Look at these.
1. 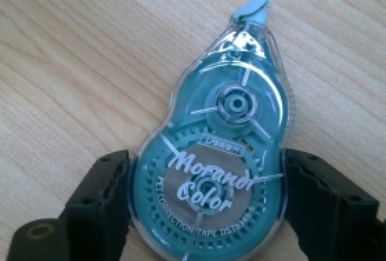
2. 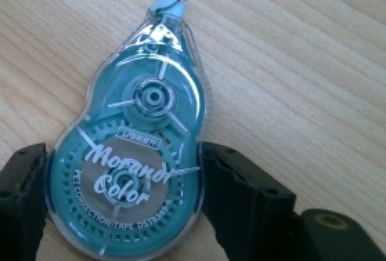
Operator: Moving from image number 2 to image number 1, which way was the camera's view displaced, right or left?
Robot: left
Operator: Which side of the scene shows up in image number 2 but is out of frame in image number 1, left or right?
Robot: right
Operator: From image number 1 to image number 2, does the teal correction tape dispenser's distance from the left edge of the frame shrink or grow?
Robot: shrink
